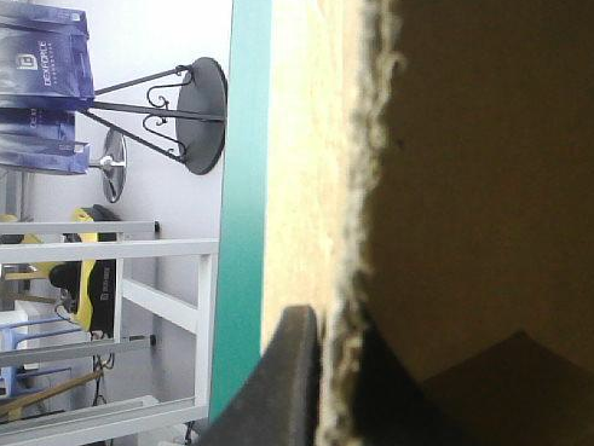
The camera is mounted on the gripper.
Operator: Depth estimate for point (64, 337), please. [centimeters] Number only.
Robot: 385
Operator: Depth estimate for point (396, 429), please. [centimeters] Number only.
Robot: 8
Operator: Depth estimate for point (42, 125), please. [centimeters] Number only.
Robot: 228
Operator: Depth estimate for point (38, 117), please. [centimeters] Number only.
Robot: 227
